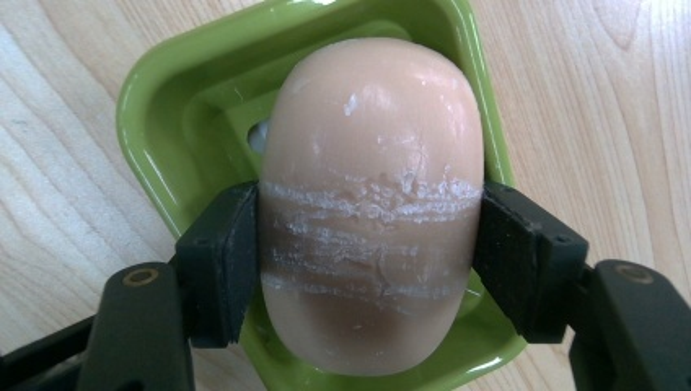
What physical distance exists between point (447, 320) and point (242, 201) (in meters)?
0.056

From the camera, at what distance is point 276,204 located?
0.077 metres

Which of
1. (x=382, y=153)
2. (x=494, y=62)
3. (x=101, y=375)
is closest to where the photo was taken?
(x=101, y=375)

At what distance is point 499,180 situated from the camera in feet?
0.289

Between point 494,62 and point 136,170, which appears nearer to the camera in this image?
point 136,170

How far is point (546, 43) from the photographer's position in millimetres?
126

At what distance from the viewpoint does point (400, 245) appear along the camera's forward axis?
7.4cm

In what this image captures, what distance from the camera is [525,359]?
170 mm

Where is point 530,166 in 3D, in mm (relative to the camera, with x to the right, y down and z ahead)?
(73, -11, 138)

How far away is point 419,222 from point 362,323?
2.6cm

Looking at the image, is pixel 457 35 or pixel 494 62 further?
pixel 494 62

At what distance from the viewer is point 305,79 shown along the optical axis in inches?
2.95

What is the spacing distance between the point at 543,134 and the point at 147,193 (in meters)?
0.135

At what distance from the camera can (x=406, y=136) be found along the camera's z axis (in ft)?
0.232

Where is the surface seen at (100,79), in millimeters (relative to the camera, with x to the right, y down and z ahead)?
(-76, -36, 109)

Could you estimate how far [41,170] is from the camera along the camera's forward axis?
114mm

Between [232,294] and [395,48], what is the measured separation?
0.060 m

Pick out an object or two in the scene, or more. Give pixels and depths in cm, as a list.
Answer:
- green dish (154, 106): 8.4 cm
- soap (370, 202): 7.2 cm
